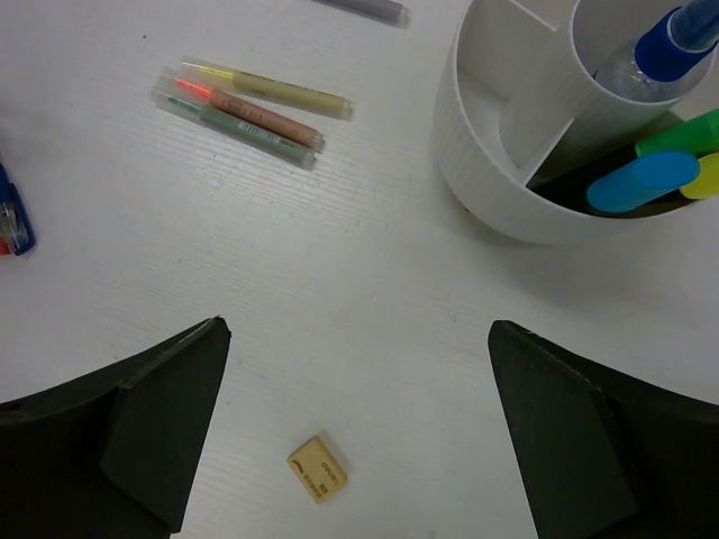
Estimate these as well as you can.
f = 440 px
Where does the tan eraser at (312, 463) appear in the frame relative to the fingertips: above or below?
In the frame, the tan eraser at (312, 463) is below the fingertips.
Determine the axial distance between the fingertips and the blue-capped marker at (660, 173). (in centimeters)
5.0 centimeters in the pointing direction.
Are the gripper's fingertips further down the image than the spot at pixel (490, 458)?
No.
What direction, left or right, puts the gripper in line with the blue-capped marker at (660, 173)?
Hmm, right.
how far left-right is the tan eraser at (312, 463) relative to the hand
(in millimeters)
Around 26 millimeters to the left.
